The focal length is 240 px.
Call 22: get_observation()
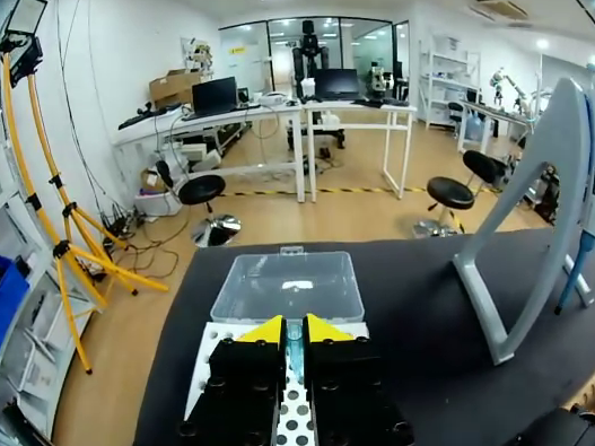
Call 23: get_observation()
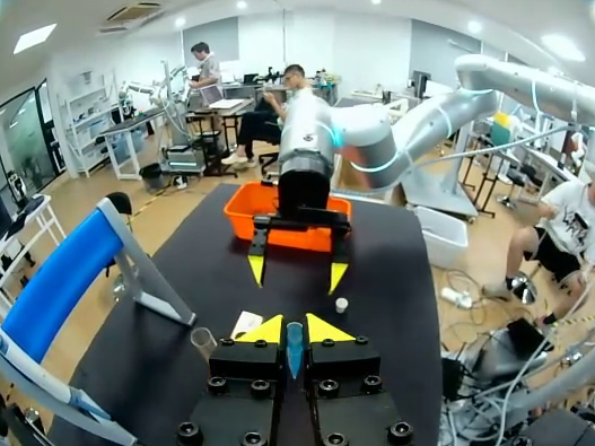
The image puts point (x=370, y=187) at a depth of 19 inches.
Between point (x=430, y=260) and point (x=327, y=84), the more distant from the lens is point (x=327, y=84).
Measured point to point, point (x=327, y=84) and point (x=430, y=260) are 128 inches apart.
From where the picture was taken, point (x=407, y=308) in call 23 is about 17 inches away.
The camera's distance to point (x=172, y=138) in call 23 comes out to 101 inches.
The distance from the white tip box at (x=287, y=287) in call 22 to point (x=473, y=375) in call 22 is 9 inches.
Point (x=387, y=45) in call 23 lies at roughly 143 inches from the camera.
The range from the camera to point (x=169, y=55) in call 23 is 166 inches.
